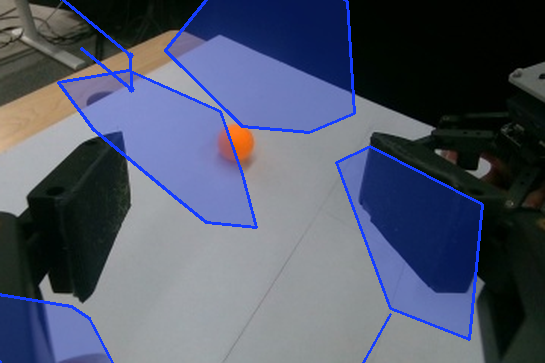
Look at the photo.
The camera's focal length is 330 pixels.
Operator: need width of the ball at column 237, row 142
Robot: 1.5 inches
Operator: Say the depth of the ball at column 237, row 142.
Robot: 13.7 inches
